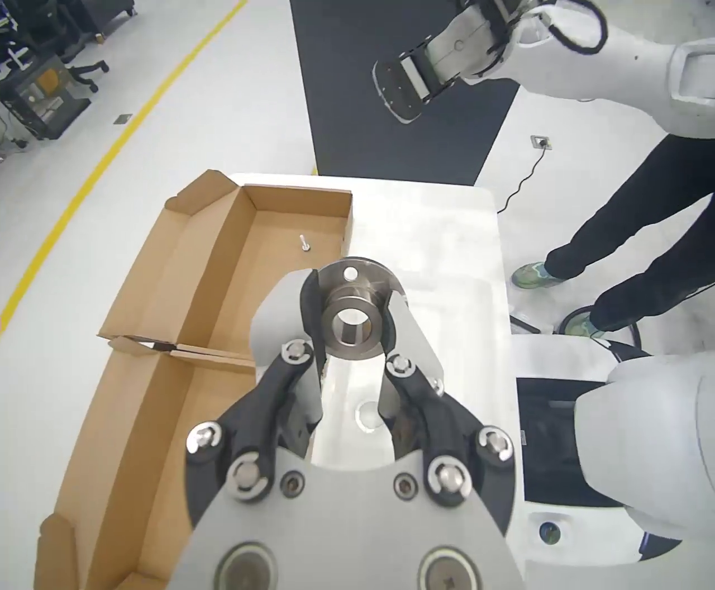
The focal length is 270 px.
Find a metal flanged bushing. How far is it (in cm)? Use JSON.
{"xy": [356, 288], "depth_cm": 12.4}
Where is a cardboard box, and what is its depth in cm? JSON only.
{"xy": [219, 244], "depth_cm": 45.6}
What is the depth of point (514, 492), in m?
0.062
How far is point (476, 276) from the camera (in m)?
0.473
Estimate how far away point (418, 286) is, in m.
0.402
